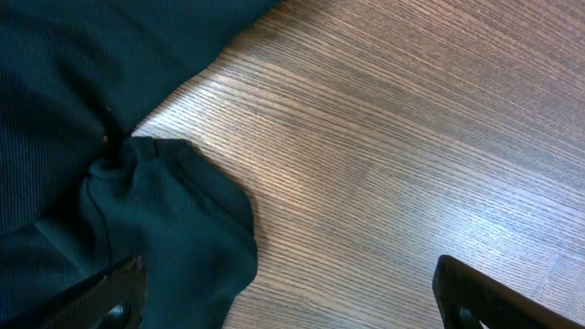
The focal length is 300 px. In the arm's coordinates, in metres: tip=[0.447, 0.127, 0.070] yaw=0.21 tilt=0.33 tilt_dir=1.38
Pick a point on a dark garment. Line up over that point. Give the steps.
Dark garment: pixel (137, 210)
Where the gripper would land: (274, 202)
Offset right in the image ~ -0.068 m
Offset up in the image ~ 0.004 m
Image right, in the arm's axes = (cos(yaw), sin(yaw)) = (cos(0.21), sin(0.21)) = (0.978, 0.208)
Image up, in the arm's axes = (-sin(yaw), cos(yaw)) = (-0.208, 0.978)
Move = offset right * image right + offset up * image up = -0.068 * (0.978, 0.208) + 0.004 * (-0.208, 0.978) = (-0.067, -0.010) m
New position = tip + move = (0.447, 0.127) + (-0.067, -0.010) = (0.380, 0.117) m
Length of the move = sqrt((-0.067)**2 + (-0.010)**2) = 0.068 m
Lined up before moving (within 0.02 m)? 0.068 >= 0.02, so no
